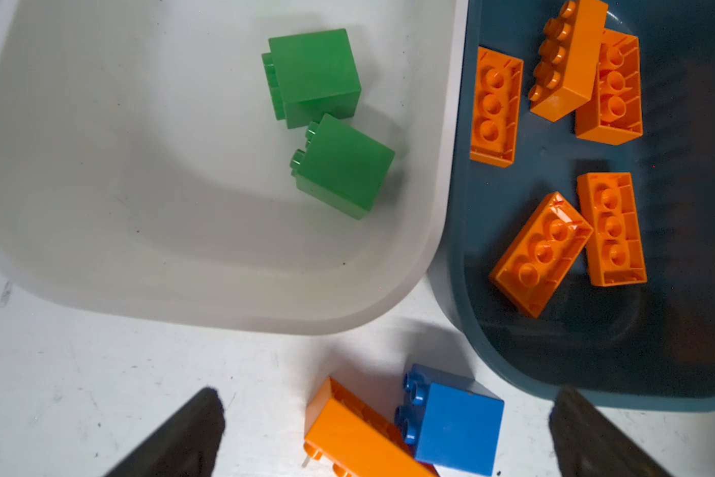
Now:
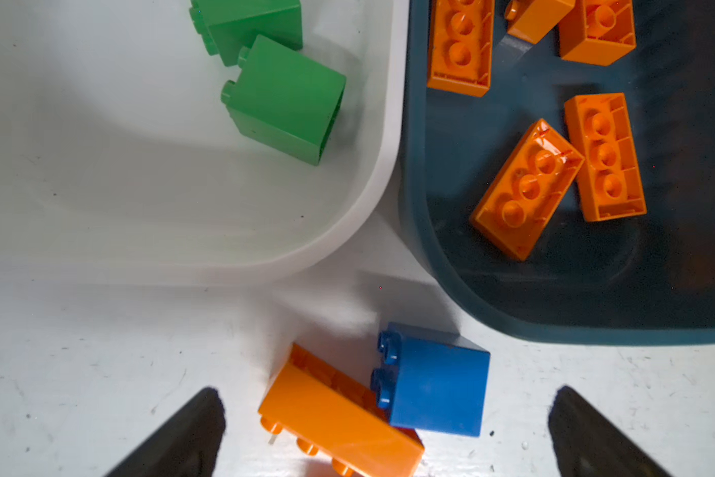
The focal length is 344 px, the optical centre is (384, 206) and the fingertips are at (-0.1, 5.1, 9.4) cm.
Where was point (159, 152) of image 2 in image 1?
[228, 201]
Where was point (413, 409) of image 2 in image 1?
[435, 446]
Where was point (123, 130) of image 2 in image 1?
[199, 179]
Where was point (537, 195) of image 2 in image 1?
[550, 259]
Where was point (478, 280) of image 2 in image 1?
[493, 331]
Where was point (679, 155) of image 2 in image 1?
[678, 232]
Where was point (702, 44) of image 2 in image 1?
[700, 139]
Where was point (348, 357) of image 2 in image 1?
[375, 393]
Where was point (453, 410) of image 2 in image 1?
[468, 450]
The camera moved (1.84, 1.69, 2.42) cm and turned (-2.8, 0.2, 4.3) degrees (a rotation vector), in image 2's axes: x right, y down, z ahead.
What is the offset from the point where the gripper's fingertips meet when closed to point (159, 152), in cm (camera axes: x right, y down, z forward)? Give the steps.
Match in image 1: (228, 201)
Lens distortion: small
Corrected for the turn = (228, 201) rotated by (2.8, -0.2, -4.3) degrees = (226, 196)
Shift in x = 226 − 159 = 67 px
Pixels from centre = 226 − 384 = -158 px
Depth = (focal length × move right − pixels from centre × move ahead) / shift = (344 × 1.84 − (-158) × 2.42) / 67 = (632.96 − (-382.36)) / 67 = 1015.32 / 67 = 15.2 cm
Right of the camera ≈ -10.0 cm
Down from the camera ≈ -2.2 cm
Offset = (right, down, depth) − fingertips = (-10.0, -2.2, 15.2) − (-0.1, 5.1, 9.4) = (-9.9, -7.3, 5.8) cm
Would closing now pinch that exact spot? no
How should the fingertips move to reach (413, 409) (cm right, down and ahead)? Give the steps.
Match in image 1: (435, 446)
Lens distortion: small
Corrected for the turn = (435, 446) rotated by (2.8, -0.2, -4.3) degrees = (449, 417)
Shift in x = 449 − 413 = 36 px
Pixels from centre = 449 − 384 = 65 px
Depth = (focal length × move right − pixels from centre × move ahead) / shift = (344 × 1.84 − 65 × 2.42) / 36 = (632.96 − 157.3) / 36 = 475.66 / 36 = 13.2 cm
Right of the camera ≈ 1.1 cm
Down from the camera ≈ 7.3 cm
Offset = (right, down, depth) − fingertips = (1.1, 7.3, 13.2) − (-0.1, 5.1, 9.4) = (1.2, 2.2, 3.8) cm
Would closing now pinch that exact spot? no
